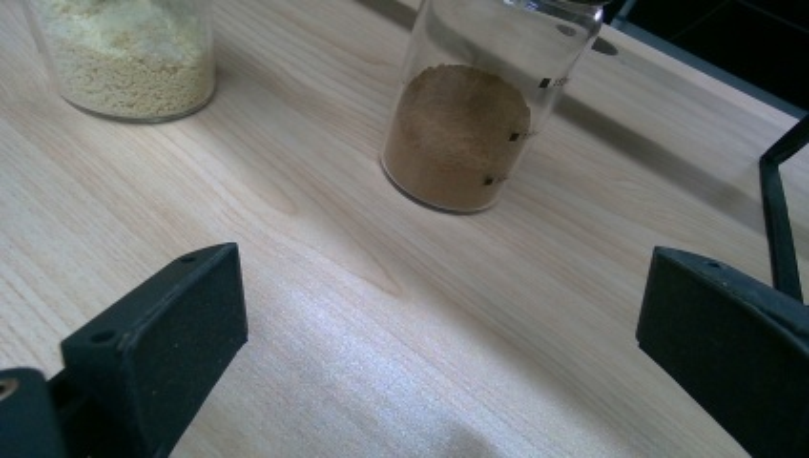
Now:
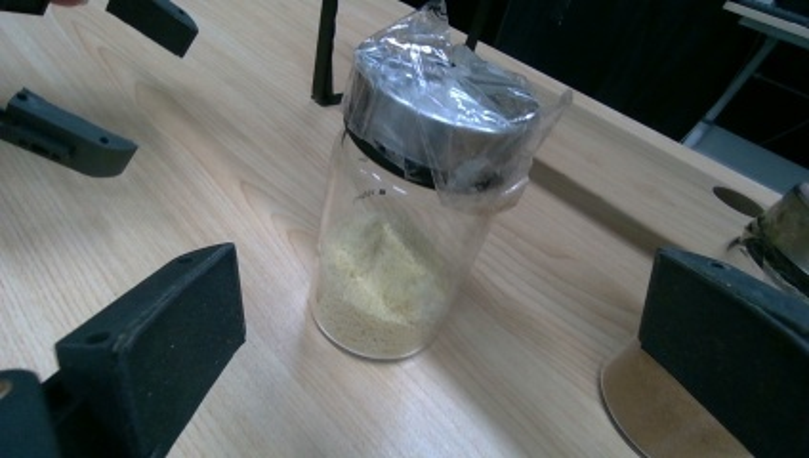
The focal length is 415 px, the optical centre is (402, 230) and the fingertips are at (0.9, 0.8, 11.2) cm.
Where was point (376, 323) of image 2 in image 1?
[94, 56]
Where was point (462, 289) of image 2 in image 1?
[241, 69]
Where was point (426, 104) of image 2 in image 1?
out of view
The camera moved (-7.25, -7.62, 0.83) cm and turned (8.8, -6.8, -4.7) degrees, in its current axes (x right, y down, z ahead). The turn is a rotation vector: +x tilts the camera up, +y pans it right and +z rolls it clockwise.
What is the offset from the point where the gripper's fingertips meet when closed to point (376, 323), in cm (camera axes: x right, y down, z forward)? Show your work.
Match in image 1: (94, 56)
Lens distortion: small
Corrected for the turn = (94, 56) rotated by (-8.8, 6.8, 4.7) degrees = (188, 117)
Parallax in y = 117 - 323 = -206 px
Pixels from centre = 117 - 230 = -113 px
Depth = (focal length * move down - pixels from centre * move ahead) / parallax = (415 * (-7.62) - (-113) * 0.83) / (-206) = (-3162.3 - (-93.79)) / (-206) = -3068.51 / (-206) = 14.9 cm
Right of the camera = (x - centre x) * depth / focal length = (376 - 402) * 14.9 / 415 = -0.9 cm
Down from the camera = (y - centre y) * depth / focal length = (323 - 230) * 14.9 / 415 = 3.3 cm
Offset = (right, down, depth) - fingertips = (-0.9, 3.3, 14.9) - (0.9, 0.8, 11.2) = (-1.8, 2.5, 3.7) cm
If I closed now, would that point be between the fingertips? no
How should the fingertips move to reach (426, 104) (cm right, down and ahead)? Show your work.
Match in image 1: out of view, so can't triangulate
Depth by eye ≈ 10.1 cm
Right of the camera = (x - centre x) * depth / focal length = (426 - 402) * 10.1 / 415 = 0.6 cm
Down from the camera = (y - centre y) * depth / focal length = (104 - 230) * 10.1 / 415 = -3.1 cm
Offset = (right, down, depth) - fingertips = (0.6, -3.1, 10.1) - (0.9, 0.8, 11.2) = (-0.3, -3.9, -1.1) cm
If I closed now, would that point be between the fingertips? no
